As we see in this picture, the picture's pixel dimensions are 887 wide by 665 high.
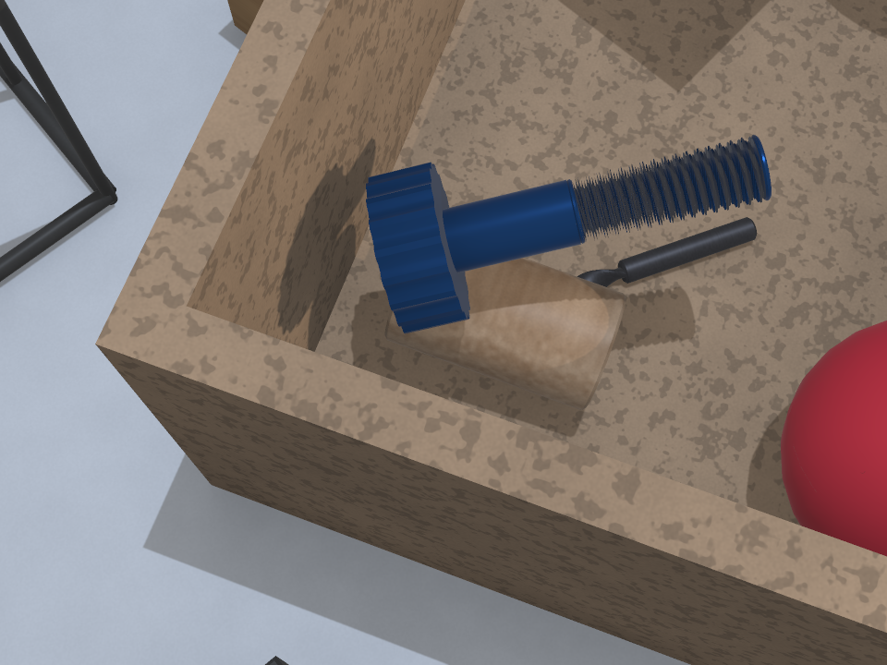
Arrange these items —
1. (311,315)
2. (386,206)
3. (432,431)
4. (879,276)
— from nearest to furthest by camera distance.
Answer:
1. (432,431)
2. (386,206)
3. (311,315)
4. (879,276)

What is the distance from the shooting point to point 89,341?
35.7 cm

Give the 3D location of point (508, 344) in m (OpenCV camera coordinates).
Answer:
(0.017, 0.003, 0.317)

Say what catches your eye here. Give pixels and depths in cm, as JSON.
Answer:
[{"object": "bolt", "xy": [533, 221], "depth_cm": 28.7}]

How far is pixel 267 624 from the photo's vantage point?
33.0 centimetres

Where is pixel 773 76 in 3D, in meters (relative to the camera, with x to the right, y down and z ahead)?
(0.101, -0.078, 0.381)

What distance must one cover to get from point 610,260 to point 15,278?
17.3 cm

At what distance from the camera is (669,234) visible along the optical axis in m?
0.364

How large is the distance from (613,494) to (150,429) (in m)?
0.170

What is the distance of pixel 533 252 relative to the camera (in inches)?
11.49

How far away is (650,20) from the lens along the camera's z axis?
0.388 metres

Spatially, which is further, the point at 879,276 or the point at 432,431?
the point at 879,276

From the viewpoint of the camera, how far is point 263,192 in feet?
0.836

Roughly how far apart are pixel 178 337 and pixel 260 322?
0.056 m

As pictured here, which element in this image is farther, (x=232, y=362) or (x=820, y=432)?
(x=820, y=432)

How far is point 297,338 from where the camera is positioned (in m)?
0.326

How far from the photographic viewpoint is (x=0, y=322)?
14.12 inches

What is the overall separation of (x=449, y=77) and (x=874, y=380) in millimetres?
162
